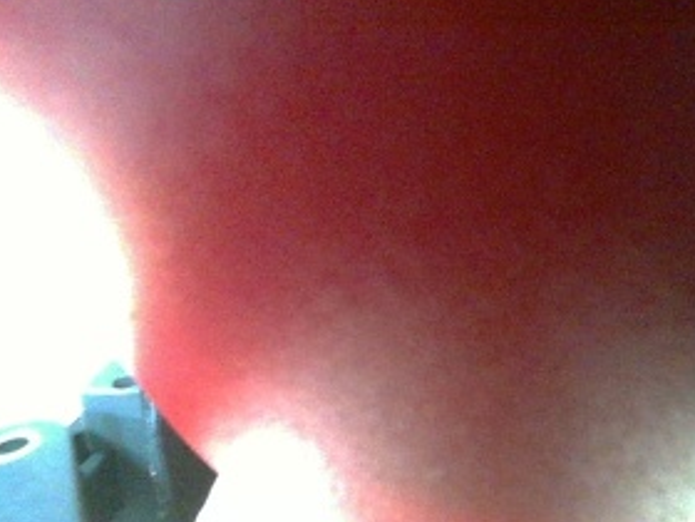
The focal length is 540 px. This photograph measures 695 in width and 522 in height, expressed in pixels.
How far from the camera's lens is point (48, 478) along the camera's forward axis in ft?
0.213

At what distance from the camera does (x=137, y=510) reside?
0.080 meters

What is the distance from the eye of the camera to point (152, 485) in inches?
3.08

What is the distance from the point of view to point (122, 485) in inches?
3.10

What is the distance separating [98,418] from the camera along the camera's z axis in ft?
0.246
